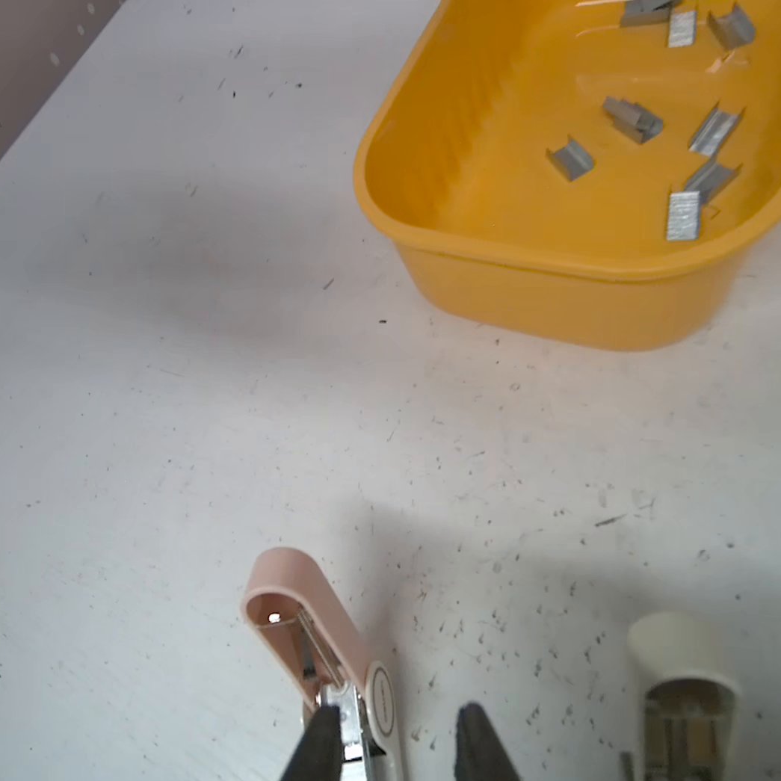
**Left/right offset of the yellow tray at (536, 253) with respect to the end effector? Measure in m. Roughly is fine. Leave out the unit. Positive means right.**
0.05

**Robot, how far forward along the gripper's pointing direction is the yellow tray from your fingertips? Measure in m. Roughly is fine. Leave out the unit.**
0.11

**How big a vertical shift, in the gripper's own frame, aims the gripper at the yellow tray? Measure in m. Roughly is fine. Leave out the unit. Use signs: + is down.**
-0.06

